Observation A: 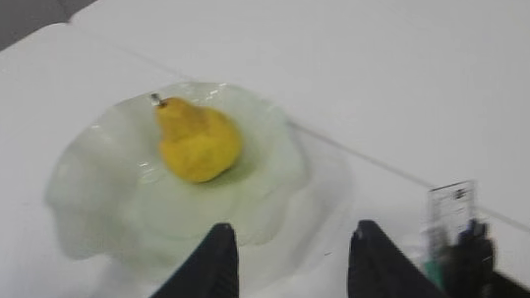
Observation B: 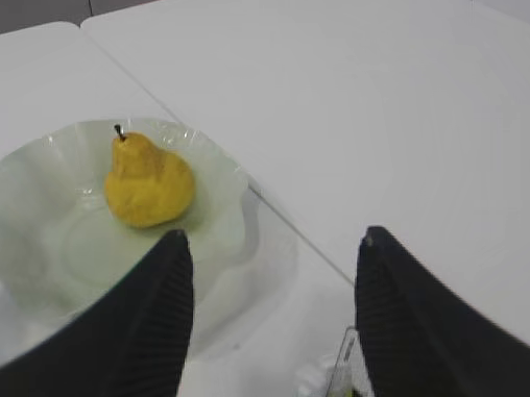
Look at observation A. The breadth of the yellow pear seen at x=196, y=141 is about 0.072 meters.
